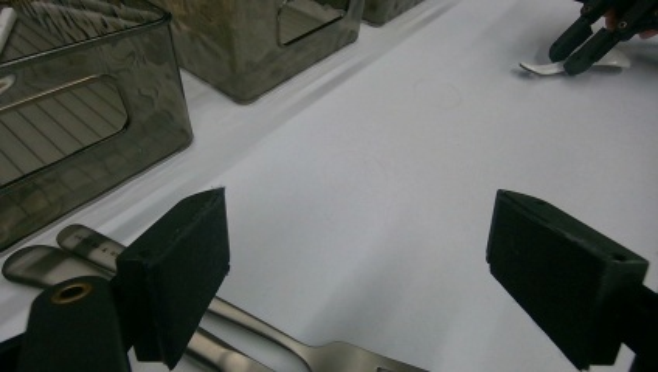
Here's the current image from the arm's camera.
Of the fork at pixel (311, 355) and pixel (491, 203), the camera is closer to the fork at pixel (311, 355).
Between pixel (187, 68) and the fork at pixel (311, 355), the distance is 22 centimetres.
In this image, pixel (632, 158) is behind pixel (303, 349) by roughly 11 centimetres.
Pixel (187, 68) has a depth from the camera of 25 centimetres.
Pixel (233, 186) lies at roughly 19 centimetres from the camera.
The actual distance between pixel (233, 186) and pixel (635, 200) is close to 26 centimetres.
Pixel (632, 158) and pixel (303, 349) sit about 28 centimetres from each other.
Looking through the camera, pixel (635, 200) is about 22 centimetres away.
